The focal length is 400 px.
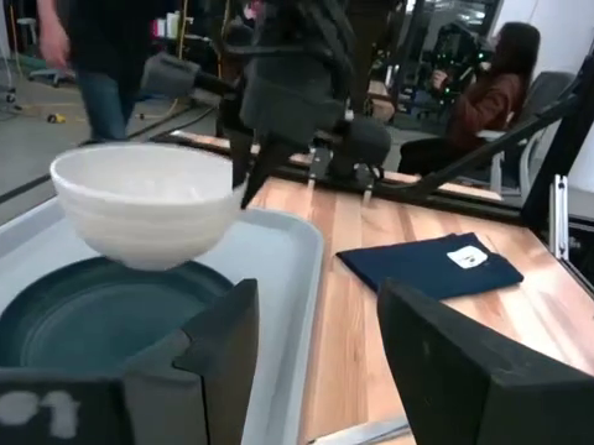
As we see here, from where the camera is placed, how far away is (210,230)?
0.291 meters

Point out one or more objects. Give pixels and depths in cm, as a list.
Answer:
- white bowl (146, 203): 25.1 cm
- counter (358, 256): 53.8 cm
- dark teal plate (105, 328): 33.9 cm

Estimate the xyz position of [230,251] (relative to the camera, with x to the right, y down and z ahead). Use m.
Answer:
(-0.084, 0.037, 0.504)

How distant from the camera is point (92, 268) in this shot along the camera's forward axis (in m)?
0.377

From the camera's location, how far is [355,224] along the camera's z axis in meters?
0.646

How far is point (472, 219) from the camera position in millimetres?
746

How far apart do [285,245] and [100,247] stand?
29.4 cm

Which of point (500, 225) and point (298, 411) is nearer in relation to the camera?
point (298, 411)

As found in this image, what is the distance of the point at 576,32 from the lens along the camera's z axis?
3386 mm

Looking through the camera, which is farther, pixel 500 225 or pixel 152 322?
pixel 500 225

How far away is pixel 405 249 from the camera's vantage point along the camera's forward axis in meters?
0.578

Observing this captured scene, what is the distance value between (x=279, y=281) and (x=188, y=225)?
8.29 inches

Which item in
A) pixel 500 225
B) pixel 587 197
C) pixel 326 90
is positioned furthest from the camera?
pixel 587 197

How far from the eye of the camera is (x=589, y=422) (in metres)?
0.042

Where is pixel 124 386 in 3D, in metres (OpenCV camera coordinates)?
(-0.015, 0.015, 0.035)

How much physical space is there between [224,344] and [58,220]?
20.43 inches

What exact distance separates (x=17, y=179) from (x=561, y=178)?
2806 millimetres

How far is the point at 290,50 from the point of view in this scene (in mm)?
246
